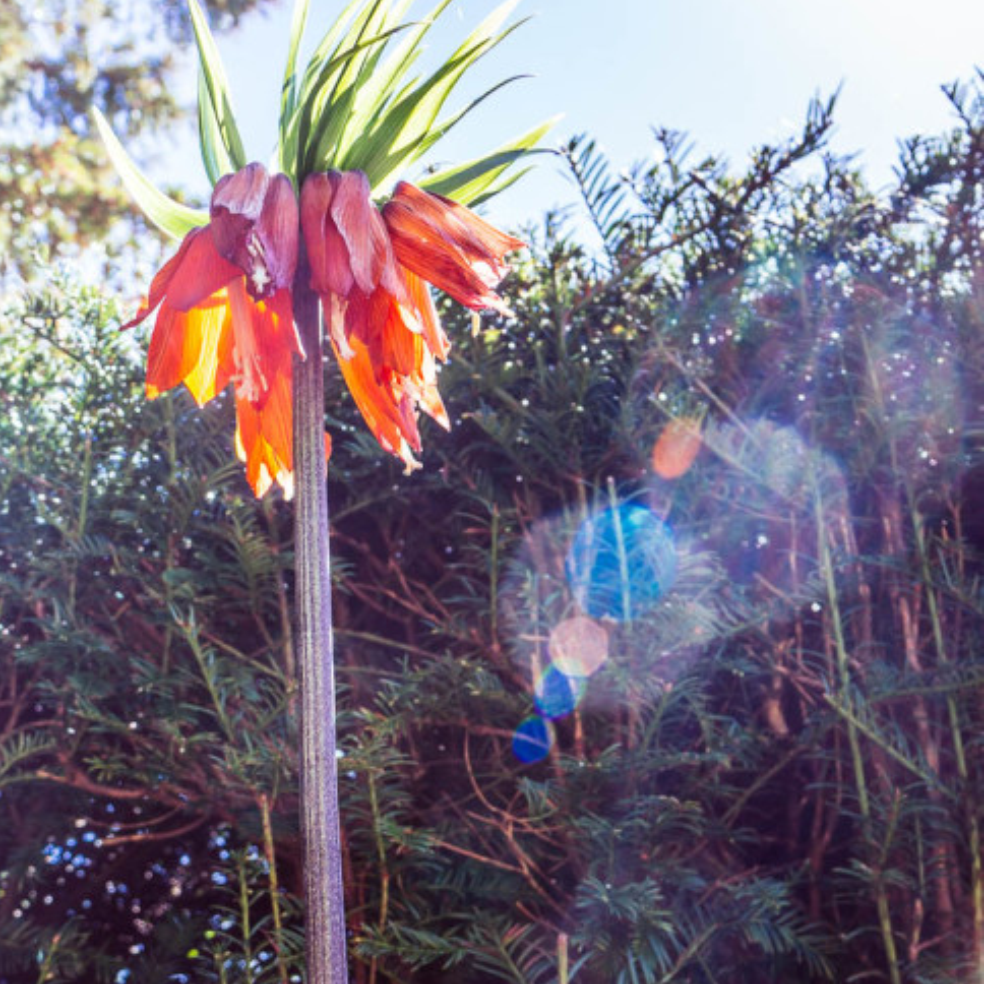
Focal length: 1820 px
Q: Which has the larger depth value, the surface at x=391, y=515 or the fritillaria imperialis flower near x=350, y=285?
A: Farther: the surface at x=391, y=515
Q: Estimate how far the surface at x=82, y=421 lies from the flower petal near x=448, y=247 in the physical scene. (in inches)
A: I get 12.4 inches.
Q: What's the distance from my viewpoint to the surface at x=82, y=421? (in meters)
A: Depth: 0.961 meters.
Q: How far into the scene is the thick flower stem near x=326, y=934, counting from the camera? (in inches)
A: I'd say 27.1 inches.
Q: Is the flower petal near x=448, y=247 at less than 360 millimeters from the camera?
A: no
